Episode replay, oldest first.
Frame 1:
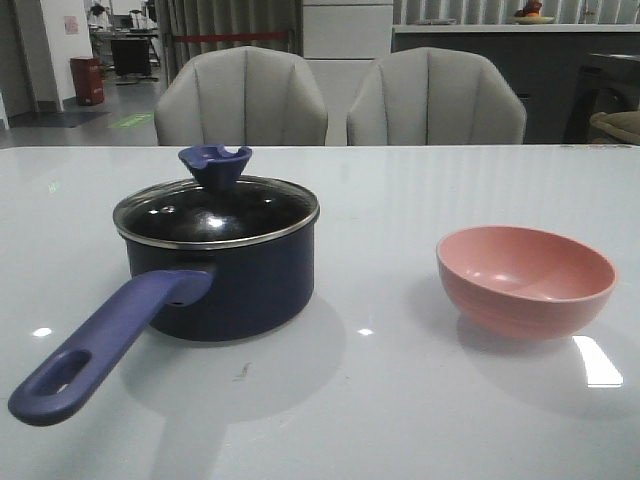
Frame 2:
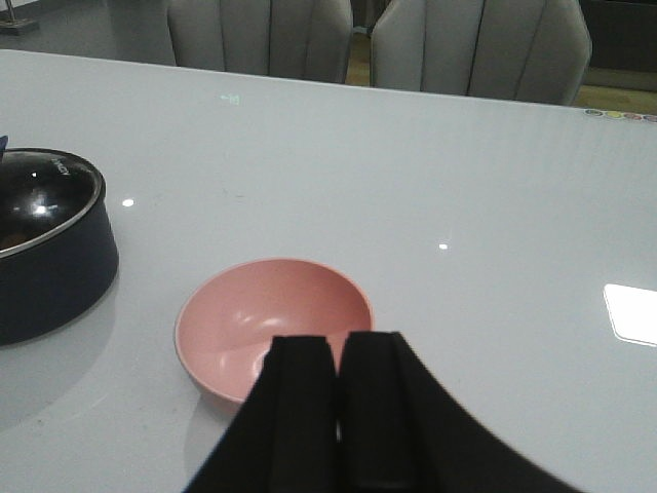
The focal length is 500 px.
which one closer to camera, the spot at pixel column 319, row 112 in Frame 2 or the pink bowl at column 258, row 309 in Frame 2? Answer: The pink bowl at column 258, row 309 in Frame 2.
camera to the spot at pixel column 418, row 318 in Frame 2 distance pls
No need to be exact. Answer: 43 cm.
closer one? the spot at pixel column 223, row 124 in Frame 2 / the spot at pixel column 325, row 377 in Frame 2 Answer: The spot at pixel column 325, row 377 in Frame 2.
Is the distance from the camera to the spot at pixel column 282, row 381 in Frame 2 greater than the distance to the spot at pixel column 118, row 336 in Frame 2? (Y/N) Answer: N.
